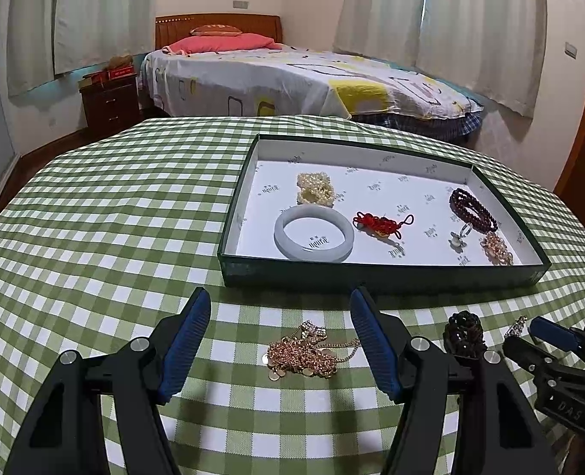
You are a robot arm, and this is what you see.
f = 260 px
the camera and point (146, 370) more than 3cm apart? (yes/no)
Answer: yes
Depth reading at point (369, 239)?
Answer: around 23.2cm
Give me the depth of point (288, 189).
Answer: around 28.1cm
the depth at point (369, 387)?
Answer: around 13.6cm
